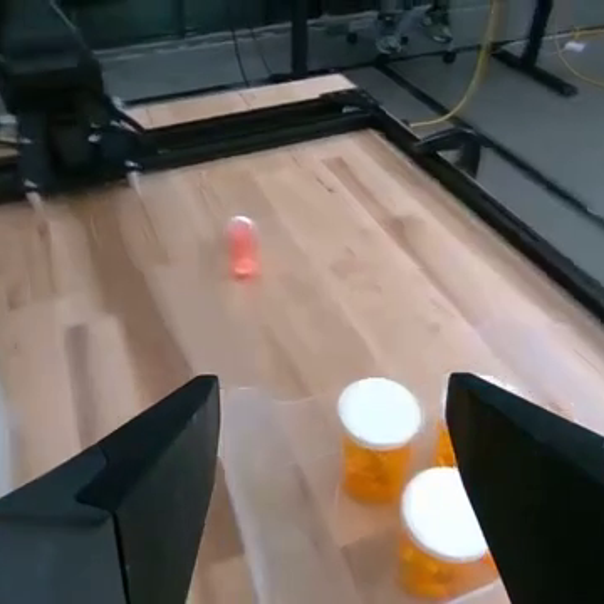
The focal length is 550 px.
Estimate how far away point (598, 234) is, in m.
2.03
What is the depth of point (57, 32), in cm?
51.4
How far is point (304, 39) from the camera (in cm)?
278.9
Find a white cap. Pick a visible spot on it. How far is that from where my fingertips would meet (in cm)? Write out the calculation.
Where the fingertips would meet: at (344, 392), depth ≈ 10.9 cm
White cap: at (376, 401), depth ≈ 30.4 cm
Forward = object depth - fingertip depth = 30.4 - 10.9 = 19.5 cm
Right of the fingertips ≈ 3.7 cm
Down from the fingertips ≈ 3.8 cm
Total distance = √(forward² + right² + down²) = √(19.5² + 3.7² + 3.8²) = 20.2 cm
